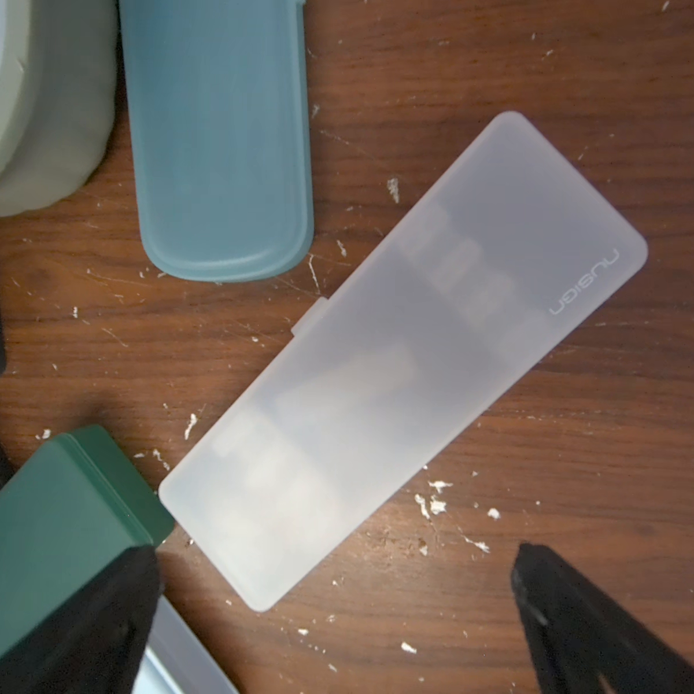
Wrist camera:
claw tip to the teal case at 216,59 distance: 178 mm
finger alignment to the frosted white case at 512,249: 69 mm right, then 55 mm up
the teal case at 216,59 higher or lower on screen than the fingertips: higher
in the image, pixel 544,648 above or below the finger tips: below
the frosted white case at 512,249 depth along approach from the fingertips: 77 mm
